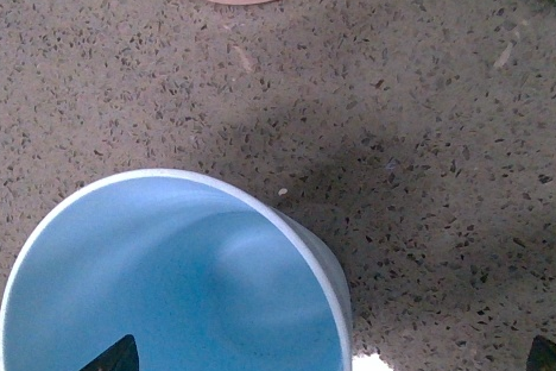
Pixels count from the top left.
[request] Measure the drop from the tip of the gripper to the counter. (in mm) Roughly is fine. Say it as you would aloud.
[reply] sixty-eight millimetres
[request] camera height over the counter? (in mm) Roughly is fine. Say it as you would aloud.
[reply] one hundred sixty-six millimetres
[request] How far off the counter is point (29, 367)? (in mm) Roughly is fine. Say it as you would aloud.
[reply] eighty-one millimetres
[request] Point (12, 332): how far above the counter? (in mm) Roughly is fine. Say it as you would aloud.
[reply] eighty-four millimetres
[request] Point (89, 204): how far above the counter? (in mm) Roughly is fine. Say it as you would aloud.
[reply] eighty-one millimetres
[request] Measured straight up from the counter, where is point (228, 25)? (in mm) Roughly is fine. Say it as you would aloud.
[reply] zero millimetres
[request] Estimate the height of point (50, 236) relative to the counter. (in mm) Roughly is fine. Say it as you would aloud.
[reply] eighty-one millimetres
